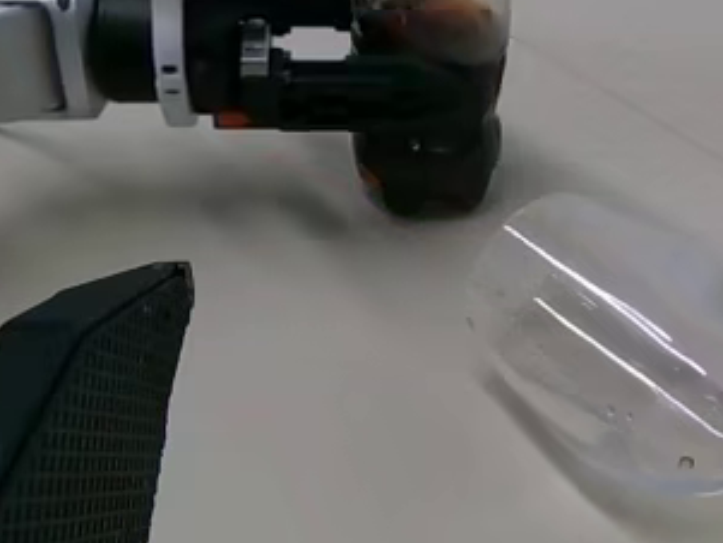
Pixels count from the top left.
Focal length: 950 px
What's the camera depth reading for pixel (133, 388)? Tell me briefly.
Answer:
I'd estimate 8.6 cm.
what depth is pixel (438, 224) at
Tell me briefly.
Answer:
38.5 cm or so.
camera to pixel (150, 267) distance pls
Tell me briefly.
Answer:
Somewhere near 9.6 cm.
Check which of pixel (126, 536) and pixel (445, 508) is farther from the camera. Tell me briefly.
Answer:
Pixel (445, 508) is the farther one.
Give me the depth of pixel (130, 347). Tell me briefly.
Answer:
8.5 cm or so.
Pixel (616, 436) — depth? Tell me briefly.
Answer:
Around 29.7 cm.
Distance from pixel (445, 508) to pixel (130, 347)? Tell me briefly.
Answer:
Somewhere around 21.2 cm.
